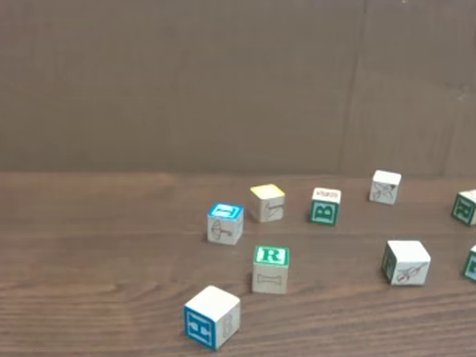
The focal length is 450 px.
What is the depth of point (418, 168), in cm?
63.0
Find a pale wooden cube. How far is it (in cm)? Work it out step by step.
Position in the image: (211, 312)
Edge pixels: (191, 337), (233, 295)
Apparent size = √((233 − 191)² + (337 − 295)²) = 59 px
True size ≈ 4.4 cm
Distance from the camera = focal length × true size / apparent size = 450 × 4.4 / 59 = 33.6 cm
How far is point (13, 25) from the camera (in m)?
0.541
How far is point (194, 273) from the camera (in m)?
0.415
